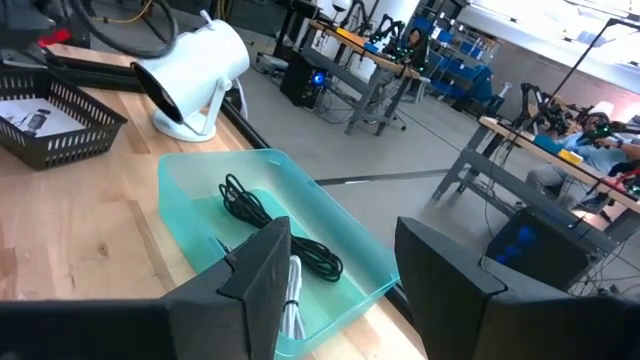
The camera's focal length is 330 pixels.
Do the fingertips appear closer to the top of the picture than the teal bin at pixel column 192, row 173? No
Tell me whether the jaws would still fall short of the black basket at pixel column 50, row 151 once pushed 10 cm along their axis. Yes
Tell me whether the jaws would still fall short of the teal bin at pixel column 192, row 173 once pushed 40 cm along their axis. No
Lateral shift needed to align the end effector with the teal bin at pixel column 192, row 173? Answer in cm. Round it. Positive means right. -16
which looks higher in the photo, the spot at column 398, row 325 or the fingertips The fingertips
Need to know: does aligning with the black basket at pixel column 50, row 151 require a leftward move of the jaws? Yes
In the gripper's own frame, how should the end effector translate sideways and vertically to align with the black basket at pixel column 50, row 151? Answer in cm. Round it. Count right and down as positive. [-30, 4]
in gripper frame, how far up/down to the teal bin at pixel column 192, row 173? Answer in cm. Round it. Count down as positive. 8
